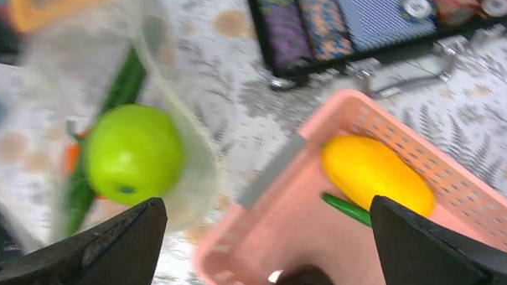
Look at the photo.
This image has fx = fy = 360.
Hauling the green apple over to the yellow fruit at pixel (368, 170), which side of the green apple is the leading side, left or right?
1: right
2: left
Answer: 1: right
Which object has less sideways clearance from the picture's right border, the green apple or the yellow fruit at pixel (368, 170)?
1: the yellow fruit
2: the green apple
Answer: 1: the yellow fruit
